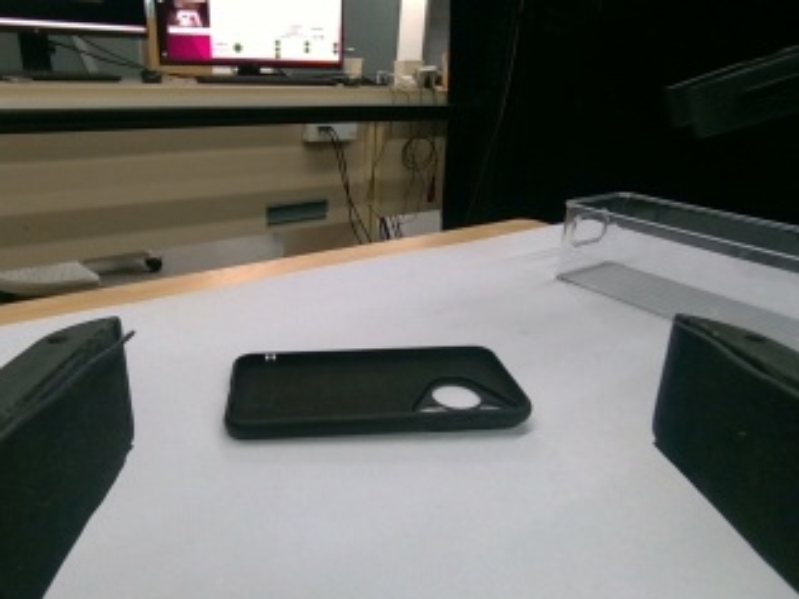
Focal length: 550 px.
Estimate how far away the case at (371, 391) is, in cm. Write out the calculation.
Real span ≈ 17.0 cm
Endpoints: (227, 397), (518, 386)
Span in the image = √((518 - 227)² + (397 - 386)²) = 291 px
Distance from the camera = focal length × real span / span in the image = 550 × 17.0 / 291 = 32.1 cm
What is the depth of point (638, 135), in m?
1.16
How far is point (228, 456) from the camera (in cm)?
27.2
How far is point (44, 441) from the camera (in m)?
0.07
